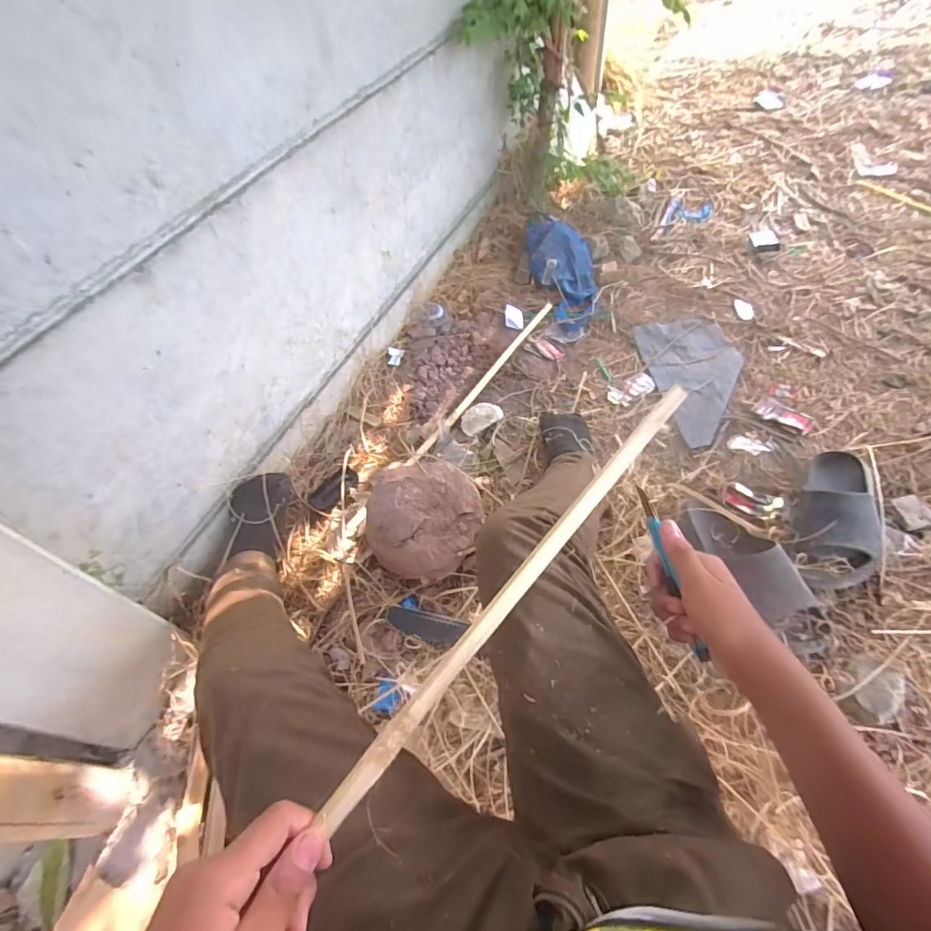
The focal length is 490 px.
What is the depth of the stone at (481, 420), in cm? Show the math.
Edges: (461, 431), (498, 405)
True span ≈ 10.3 cm
Span in pixels = √((498 − 461)² + (431 − 405)²) = 45 px
Depth = focal length × true span / span in pixels = 490 × 10.3 / 45 = 112.2 cm
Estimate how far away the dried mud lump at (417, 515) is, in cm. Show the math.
Edges: (423, 462), (423, 584)
True span ≈ 23.0 cm
Span in pixels = 584 − 462 = 122 px
Depth = focal length × true span / span in pixels = 490 × 23.0 / 122 = 92.4 cm
